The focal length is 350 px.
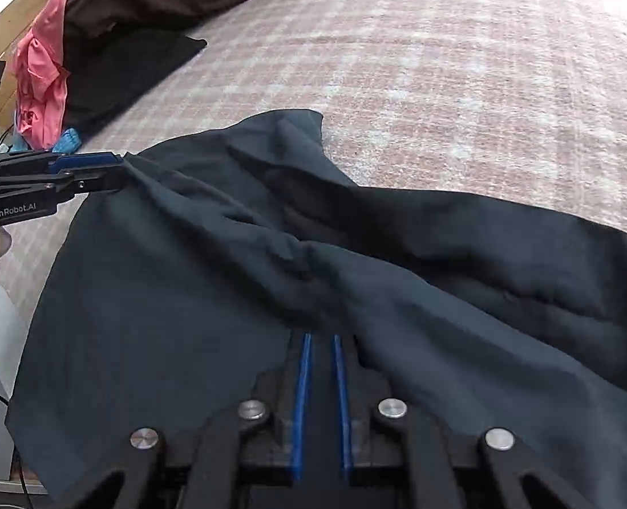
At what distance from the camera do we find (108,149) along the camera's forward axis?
29.0cm

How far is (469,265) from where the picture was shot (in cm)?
13.4

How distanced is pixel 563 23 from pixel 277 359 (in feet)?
1.084

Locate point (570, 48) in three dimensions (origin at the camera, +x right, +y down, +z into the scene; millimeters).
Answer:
(192, -154, 174)

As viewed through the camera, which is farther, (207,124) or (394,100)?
(207,124)

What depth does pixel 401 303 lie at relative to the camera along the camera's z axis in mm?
128

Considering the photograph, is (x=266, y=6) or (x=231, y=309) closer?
(x=231, y=309)

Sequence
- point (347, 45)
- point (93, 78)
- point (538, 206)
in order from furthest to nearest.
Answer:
point (93, 78) > point (347, 45) > point (538, 206)

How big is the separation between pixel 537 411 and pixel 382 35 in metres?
0.268

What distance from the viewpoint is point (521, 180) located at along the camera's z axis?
147 mm

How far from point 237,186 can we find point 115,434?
16.2cm

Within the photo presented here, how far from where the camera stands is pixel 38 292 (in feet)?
0.770

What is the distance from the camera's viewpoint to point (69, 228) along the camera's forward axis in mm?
240

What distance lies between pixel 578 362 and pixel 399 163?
0.129 metres

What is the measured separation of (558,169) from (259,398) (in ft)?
0.557

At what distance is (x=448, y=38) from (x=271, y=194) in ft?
0.585

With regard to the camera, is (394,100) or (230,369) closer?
(230,369)

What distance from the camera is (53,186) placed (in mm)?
168

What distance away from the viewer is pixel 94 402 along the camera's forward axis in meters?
0.167

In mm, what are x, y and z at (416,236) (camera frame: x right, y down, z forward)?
(44, -8, 144)

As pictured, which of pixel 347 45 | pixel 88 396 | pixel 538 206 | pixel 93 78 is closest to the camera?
pixel 538 206

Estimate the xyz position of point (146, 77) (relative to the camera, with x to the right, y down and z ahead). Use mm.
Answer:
(-186, -194, 320)

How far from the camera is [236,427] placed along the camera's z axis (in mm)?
69
